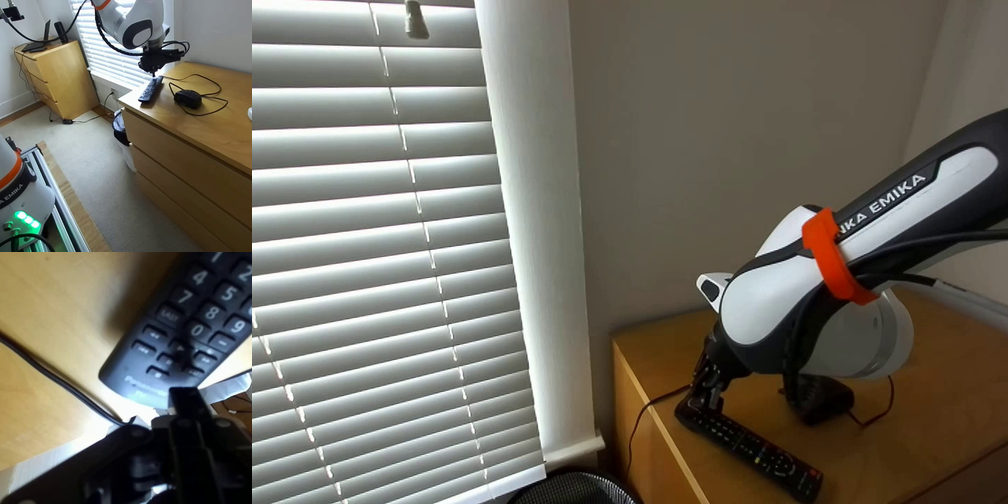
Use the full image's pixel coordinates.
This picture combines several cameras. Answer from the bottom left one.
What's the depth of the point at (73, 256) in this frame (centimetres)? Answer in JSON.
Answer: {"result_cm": 15.2}
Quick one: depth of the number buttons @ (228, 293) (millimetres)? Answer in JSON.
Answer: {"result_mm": 136}
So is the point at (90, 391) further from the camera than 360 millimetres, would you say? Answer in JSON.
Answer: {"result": false}
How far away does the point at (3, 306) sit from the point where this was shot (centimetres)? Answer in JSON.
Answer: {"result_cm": 17.2}
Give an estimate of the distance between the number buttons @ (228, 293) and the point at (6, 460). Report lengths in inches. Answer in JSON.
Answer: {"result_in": 8.8}
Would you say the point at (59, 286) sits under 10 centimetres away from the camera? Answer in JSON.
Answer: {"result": false}
